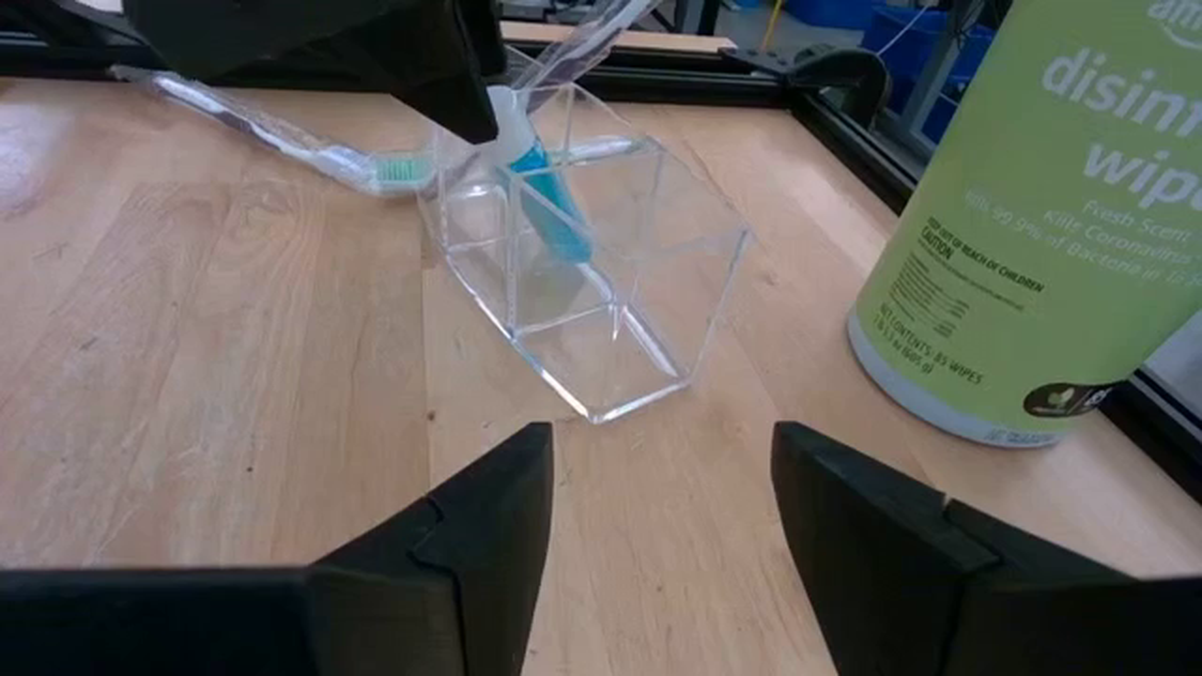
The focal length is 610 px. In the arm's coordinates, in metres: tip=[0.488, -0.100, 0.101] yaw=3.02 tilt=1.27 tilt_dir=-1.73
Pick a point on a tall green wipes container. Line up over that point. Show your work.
Tall green wipes container: at (1033, 288)
Spot straight below the gripper: (600, 675)
Error right in the image ≈ 0.137 m
Error up in the image ≈ 0.097 m
Image right, in the arm's axes = (cos(yaw), sin(yaw)) = (cos(3.02), sin(3.02)) = (-0.993, 0.121)
Image up, in the arm's axes = (-sin(yaw), cos(yaw)) = (-0.121, -0.993)
Move = error right × image right + error up × image up = 0.137 × (-0.993, 0.121) + 0.097 × (-0.121, -0.993) = (-0.148, -0.080) m
Target = tip + move = (0.488, -0.100) + (-0.148, -0.080) = (0.340, -0.180) m
Length of the move = √((-0.148)² + (-0.080)²) = 0.168 m
Already lined up (within 0.02 m)? 0.168 ≥ 0.02, so no
